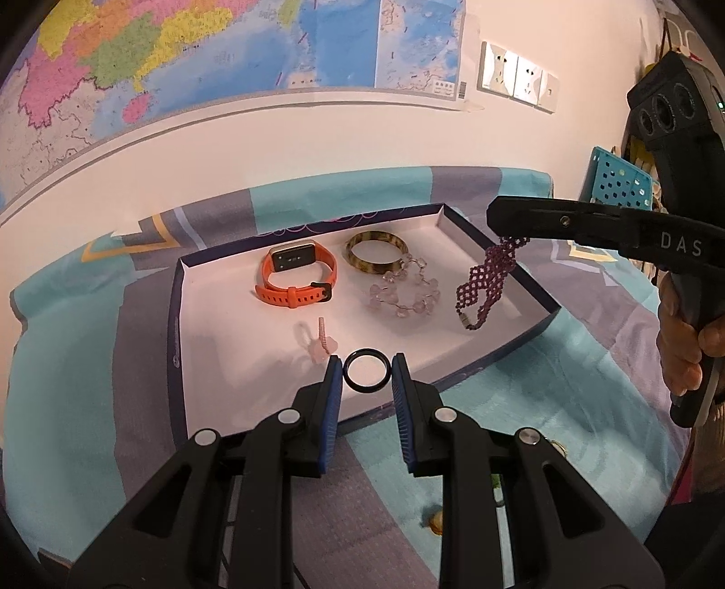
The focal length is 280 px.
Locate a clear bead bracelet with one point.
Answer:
(405, 294)

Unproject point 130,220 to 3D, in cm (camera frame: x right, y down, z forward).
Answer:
(-28.0, -8.5, 23.7)

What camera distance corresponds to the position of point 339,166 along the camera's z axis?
0.330 metres

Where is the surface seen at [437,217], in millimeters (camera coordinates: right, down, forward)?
(89, -92, 326)

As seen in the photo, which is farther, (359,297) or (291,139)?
(291,139)

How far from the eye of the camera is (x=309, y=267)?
25.8 centimetres

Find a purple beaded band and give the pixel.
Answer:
[484,283]

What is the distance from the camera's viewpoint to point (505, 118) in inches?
14.94

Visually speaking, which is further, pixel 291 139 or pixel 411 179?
pixel 411 179

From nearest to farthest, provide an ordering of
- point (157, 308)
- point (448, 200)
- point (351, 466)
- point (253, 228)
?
point (351, 466)
point (157, 308)
point (253, 228)
point (448, 200)

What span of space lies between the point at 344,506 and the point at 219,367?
0.126 m

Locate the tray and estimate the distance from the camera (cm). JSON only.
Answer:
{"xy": [505, 347], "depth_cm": 17.4}

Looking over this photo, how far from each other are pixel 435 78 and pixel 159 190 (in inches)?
14.96

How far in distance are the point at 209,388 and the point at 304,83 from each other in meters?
0.312

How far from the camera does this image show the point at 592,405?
6.40 inches

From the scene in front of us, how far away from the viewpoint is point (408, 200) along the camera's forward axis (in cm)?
38.4

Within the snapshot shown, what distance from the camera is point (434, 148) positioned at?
371 millimetres

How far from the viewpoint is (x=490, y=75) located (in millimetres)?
306

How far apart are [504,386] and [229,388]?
19.8 cm

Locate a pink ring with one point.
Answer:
[330, 345]

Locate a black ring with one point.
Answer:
(365, 373)

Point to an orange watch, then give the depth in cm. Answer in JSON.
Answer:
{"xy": [297, 274], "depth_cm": 25.1}

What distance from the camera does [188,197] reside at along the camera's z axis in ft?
0.869
